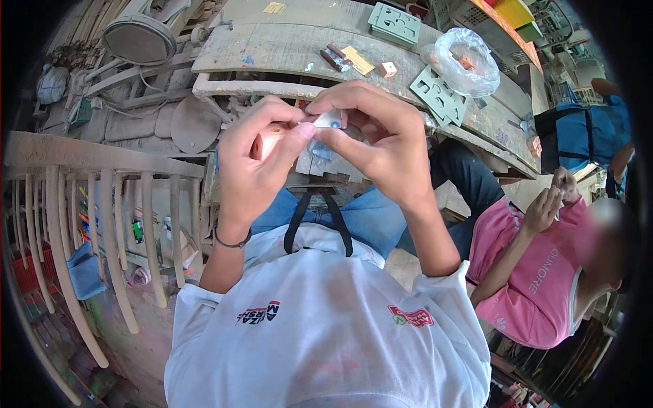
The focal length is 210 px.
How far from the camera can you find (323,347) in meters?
0.16

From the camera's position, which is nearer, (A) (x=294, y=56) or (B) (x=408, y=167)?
(B) (x=408, y=167)

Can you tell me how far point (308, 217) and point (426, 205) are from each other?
0.35 metres

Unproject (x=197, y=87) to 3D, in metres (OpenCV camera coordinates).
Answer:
(-0.342, -0.336, 0.425)

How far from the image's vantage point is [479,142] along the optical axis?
1.643ft

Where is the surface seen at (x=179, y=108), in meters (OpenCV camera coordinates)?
(-0.756, -0.534, 0.819)

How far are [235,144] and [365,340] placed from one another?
0.685 ft

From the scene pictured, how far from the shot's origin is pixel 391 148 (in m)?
0.14

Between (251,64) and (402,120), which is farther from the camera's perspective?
(251,64)

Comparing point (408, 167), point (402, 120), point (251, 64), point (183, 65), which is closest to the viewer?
point (402, 120)

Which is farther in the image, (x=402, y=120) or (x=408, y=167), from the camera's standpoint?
(x=408, y=167)

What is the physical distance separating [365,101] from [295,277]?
0.22m

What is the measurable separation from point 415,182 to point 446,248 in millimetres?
144

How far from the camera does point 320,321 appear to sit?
19.6cm

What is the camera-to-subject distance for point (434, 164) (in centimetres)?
76.1

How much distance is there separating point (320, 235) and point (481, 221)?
537 mm

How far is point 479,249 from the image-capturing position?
51.6cm

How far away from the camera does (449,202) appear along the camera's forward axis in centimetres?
115.1

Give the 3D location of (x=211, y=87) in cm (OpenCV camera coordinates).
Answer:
(-29.8, -32.8, 43.2)

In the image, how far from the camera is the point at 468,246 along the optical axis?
55.9 cm

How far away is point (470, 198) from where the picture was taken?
628 millimetres

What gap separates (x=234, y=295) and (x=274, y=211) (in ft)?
0.83

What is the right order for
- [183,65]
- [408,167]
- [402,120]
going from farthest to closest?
[183,65] > [408,167] > [402,120]
